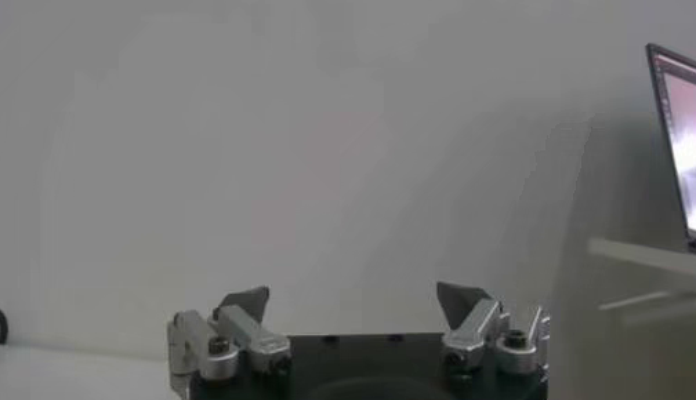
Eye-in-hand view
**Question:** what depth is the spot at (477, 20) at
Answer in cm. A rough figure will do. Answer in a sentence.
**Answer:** From the lens, the spot at (477, 20) is about 55 cm away.

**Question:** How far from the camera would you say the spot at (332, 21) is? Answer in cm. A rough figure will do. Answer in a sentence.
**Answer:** The camera sees the spot at (332, 21) at a depth of 51 cm.

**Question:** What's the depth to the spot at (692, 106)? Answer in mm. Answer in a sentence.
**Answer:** The camera sees the spot at (692, 106) at a depth of 541 mm.

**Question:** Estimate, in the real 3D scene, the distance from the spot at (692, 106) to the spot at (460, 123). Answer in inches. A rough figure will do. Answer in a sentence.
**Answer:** The spot at (692, 106) and the spot at (460, 123) sit about 11 in from each other.

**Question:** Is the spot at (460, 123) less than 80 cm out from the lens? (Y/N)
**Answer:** Y

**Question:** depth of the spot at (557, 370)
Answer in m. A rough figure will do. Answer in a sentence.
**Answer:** Seen from the camera, the spot at (557, 370) lies at a depth of 0.61 m.

